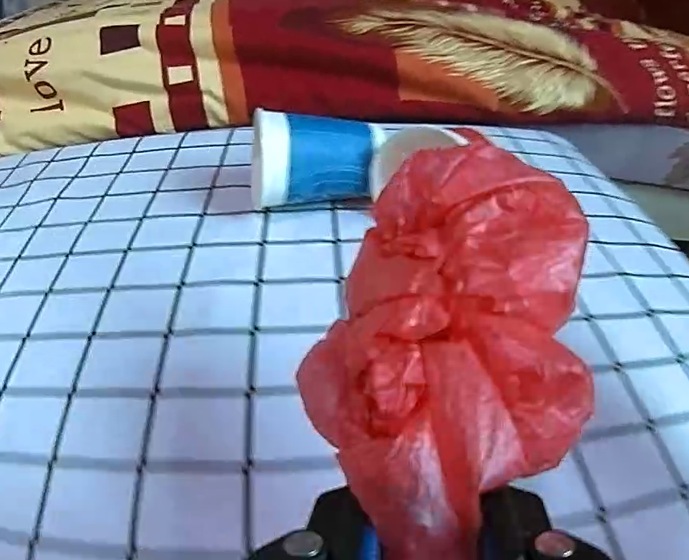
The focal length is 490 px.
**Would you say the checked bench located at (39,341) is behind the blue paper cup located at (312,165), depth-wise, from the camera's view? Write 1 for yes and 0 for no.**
0

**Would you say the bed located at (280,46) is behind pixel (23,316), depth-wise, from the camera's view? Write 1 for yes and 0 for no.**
1

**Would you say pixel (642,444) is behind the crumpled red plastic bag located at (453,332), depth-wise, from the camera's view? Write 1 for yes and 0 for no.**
1

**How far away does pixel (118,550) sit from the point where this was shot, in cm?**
Around 15.0 cm.

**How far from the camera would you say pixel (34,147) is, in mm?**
Its depth is about 449 mm.

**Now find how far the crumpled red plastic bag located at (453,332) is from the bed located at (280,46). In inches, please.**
It comes to 18.1 in.

